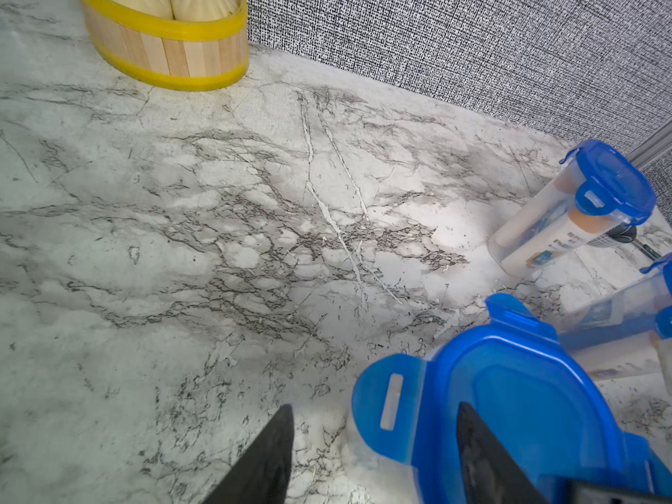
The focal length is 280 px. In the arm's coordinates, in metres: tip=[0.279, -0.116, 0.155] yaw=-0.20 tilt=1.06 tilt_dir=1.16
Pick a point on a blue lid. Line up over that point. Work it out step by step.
Blue lid: at (617, 187)
Spot straight below the gripper: (362, 417)
Offset right in the picture: about 0.228 m
Offset up in the picture: about 0.169 m
Picture right, in the arm's axes = (cos(yaw), sin(yaw)) = (cos(-0.20), sin(-0.20)) = (0.980, -0.199)
Picture up, in the arm's axes = (-sin(yaw), cos(yaw)) = (0.199, 0.980)
Move = offset right * picture right + offset up * picture up = 0.228 * (0.980, -0.199) + 0.169 * (0.199, 0.980) = (0.257, 0.120) m
New position = tip + move = (0.279, -0.116) + (0.257, 0.120) = (0.536, 0.004) m
Distance to move = sqrt(0.257^2 + 0.120^2) = 0.284 m
Lined up before the move (within 0.02 m)? 0.284 >= 0.02, so no
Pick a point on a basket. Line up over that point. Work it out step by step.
Basket: at (174, 55)
Spot straight below the gripper: (362, 417)
Offset right in the picture: about -0.174 m
Offset up in the picture: about 0.309 m
Picture right, in the arm's axes = (cos(yaw), sin(yaw)) = (cos(-0.20), sin(-0.20)) = (0.980, -0.199)
Picture up, in the arm's axes = (-sin(yaw), cos(yaw)) = (0.199, 0.980)
Move = offset right * picture right + offset up * picture up = -0.174 * (0.980, -0.199) + 0.309 * (0.199, 0.980) = (-0.109, 0.337) m
New position = tip + move = (0.279, -0.116) + (-0.109, 0.337) = (0.170, 0.221) m
Distance to move = sqrt((-0.109)^2 + 0.337^2) = 0.354 m
Lined up before the move (within 0.02 m)? 0.354 >= 0.02, so no
